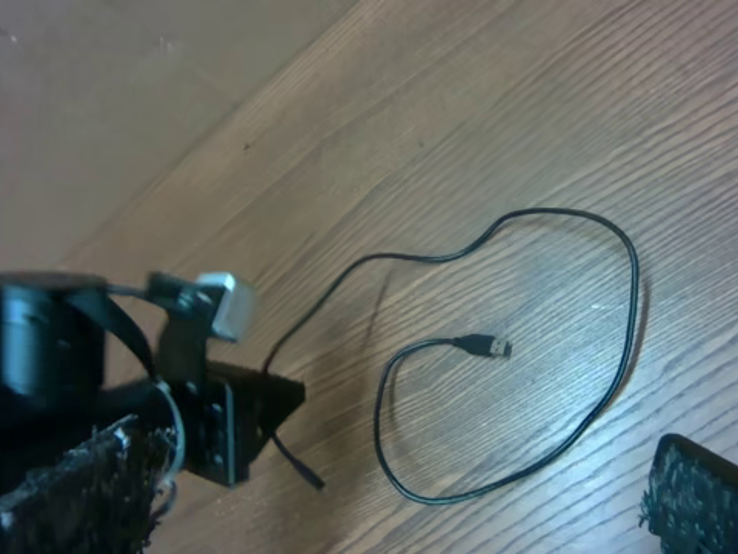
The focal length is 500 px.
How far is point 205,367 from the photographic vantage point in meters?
0.333

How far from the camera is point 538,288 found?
397mm

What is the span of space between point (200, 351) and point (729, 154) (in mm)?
400

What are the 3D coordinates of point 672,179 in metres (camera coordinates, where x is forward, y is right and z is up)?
(0.363, 0.234, 0.075)

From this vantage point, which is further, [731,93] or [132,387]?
[731,93]

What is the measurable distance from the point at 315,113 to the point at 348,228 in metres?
0.171

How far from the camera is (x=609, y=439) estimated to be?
338 millimetres

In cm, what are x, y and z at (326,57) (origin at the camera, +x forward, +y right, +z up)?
(62.0, -5.1, 27.1)

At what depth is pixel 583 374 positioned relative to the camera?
0.360m

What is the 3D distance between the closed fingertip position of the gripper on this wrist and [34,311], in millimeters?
220

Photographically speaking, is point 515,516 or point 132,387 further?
point 515,516

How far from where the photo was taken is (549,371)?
0.374 metres

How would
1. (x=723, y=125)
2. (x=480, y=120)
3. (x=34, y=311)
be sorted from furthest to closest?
(x=480, y=120) → (x=723, y=125) → (x=34, y=311)

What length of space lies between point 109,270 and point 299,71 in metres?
0.384

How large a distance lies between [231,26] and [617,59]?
1.428 ft

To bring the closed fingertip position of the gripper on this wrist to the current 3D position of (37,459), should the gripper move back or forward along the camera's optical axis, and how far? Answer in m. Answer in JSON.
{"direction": "forward", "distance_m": 0.158}

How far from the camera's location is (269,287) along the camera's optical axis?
55.7 centimetres

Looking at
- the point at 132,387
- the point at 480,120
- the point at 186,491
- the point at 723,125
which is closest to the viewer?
the point at 132,387

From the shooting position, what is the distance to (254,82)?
2.188ft

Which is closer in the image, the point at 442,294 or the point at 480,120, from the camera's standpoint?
the point at 442,294

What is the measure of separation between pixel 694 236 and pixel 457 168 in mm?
212

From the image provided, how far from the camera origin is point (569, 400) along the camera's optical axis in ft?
1.181

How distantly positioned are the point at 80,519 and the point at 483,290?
1.228ft

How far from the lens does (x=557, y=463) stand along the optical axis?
0.352 m

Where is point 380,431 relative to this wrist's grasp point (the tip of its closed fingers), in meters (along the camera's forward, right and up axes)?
(0.342, 0.003, -0.100)

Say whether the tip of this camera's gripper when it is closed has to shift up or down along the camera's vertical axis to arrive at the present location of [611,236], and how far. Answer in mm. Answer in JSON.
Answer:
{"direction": "up", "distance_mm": 66}

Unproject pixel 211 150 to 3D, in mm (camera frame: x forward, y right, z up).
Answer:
(691, -210, 171)
